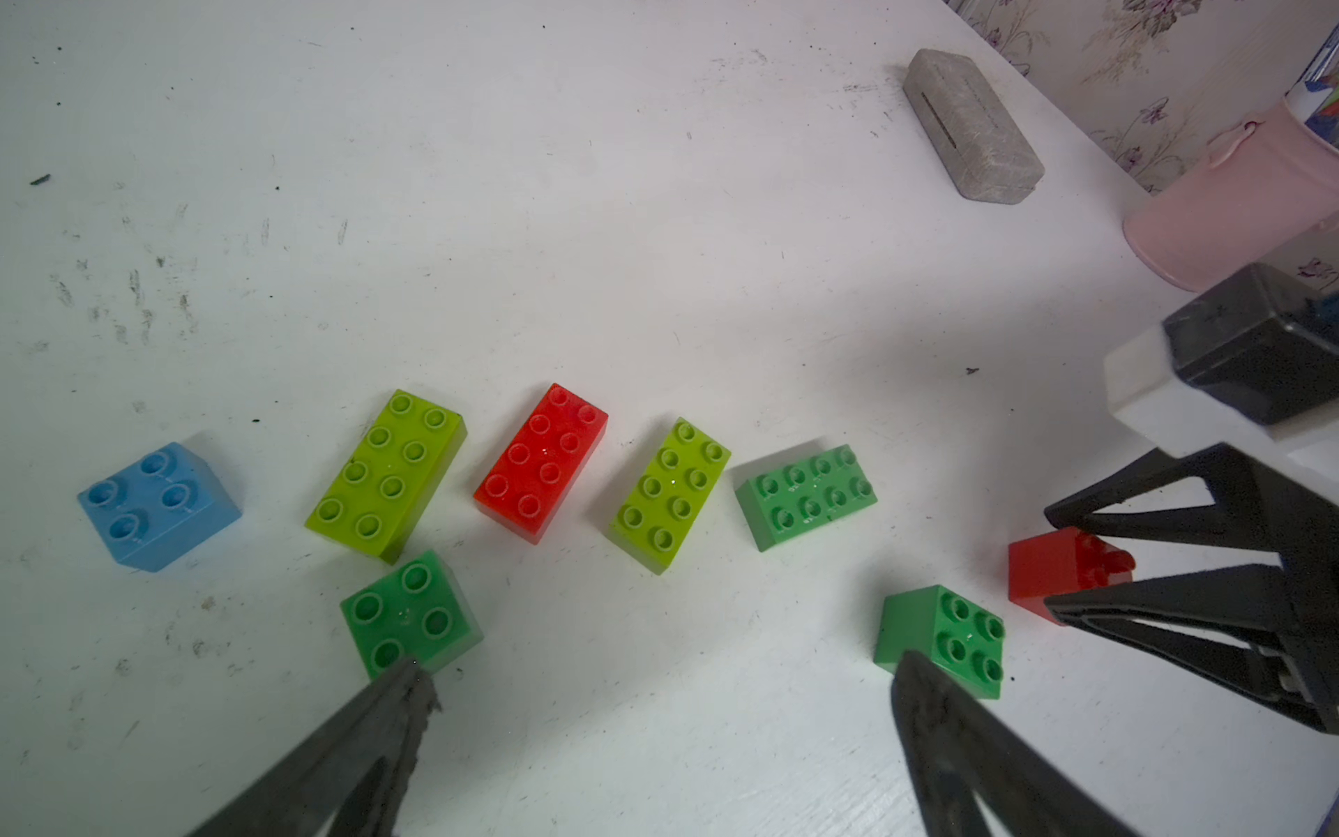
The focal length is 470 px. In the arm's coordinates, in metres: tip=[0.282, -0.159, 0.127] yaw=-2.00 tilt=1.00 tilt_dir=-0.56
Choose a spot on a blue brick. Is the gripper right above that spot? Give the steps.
Blue brick: pixel (155, 510)
Going straight down, the gripper lands at: (610, 688)
Offset right in the picture ≈ -0.173 m
Offset up in the picture ≈ 0.054 m
Picture right, in the arm's axes = (cos(yaw), sin(yaw)) = (cos(-2.00), sin(-2.00)) = (-0.416, -0.909)
Picture up, in the arm's axes = (-sin(yaw), cos(yaw)) = (0.909, -0.416)
Move = offset right × picture right + offset up × picture up = -0.173 × (-0.416, -0.909) + 0.054 × (0.909, -0.416) = (0.121, 0.135) m
New position = tip + move = (0.282, -0.159) + (0.121, 0.135) = (0.403, -0.024) m
Length of the move = √(0.121² + 0.135²) = 0.181 m
Lined up (within 0.02 m)? 0.181 ≥ 0.02, so no
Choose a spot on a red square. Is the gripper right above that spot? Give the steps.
Red square: pixel (523, 489)
Going straight down, the gripper lands at: (610, 688)
Offset right in the picture ≈ -0.044 m
Offset up in the picture ≈ 0.071 m
Picture right, in the arm's axes = (cos(yaw), sin(yaw)) = (cos(-2.00), sin(-2.00)) = (-0.416, -0.909)
Picture up, in the arm's axes = (-sin(yaw), cos(yaw)) = (0.909, -0.416)
Move = offset right × picture right + offset up × picture up = -0.044 × (-0.416, -0.909) + 0.071 × (0.909, -0.416) = (0.083, 0.010) m
New position = tip + move = (0.282, -0.159) + (0.083, 0.010) = (0.365, -0.149) m
Length of the move = √(0.083² + 0.010²) = 0.084 m
Lined up (within 0.02 m)? 0.084 ≥ 0.02, so no
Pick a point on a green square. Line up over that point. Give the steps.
Green square: pixel (932, 623)
Going straight down, the gripper lands at: (610, 688)
Offset right in the picture ≈ 0.132 m
Offset up in the picture ≈ 0.022 m
Picture right, in the arm's axes = (cos(yaw), sin(yaw)) = (cos(-2.00), sin(-2.00)) = (-0.416, -0.909)
Picture up, in the arm's axes = (-sin(yaw), cos(yaw)) = (0.909, -0.416)
Move = offset right × picture right + offset up × picture up = 0.132 × (-0.416, -0.909) + 0.022 × (0.909, -0.416) = (-0.035, -0.129) m
New position = tip + move = (0.282, -0.159) + (-0.035, -0.129) = (0.247, -0.288) m
Length of the move = √((-0.035)² + (-0.129)²) = 0.134 m
Lined up before the move (within 0.02 m)? 0.134 ≥ 0.02, so no
